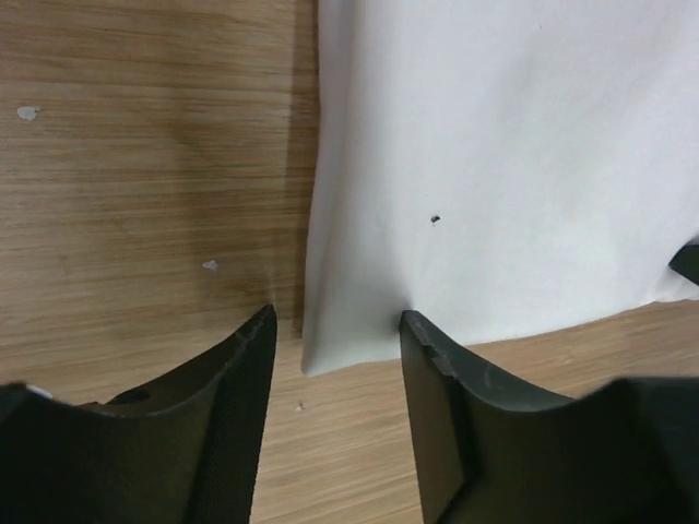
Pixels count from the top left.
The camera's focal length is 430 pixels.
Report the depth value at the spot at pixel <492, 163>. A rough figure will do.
15 cm
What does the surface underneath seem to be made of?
Wood, or a wood-look material
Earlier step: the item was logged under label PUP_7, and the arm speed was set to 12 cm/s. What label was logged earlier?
The label logged earlier was PUP_7.
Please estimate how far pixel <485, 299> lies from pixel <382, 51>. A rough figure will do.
11 cm
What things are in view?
White cloth, wood-grain surface, black gripper fingers
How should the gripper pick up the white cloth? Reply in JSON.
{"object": "white cloth", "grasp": "pinch the corner between the fingers", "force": "gentle", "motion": "lift slowly"}
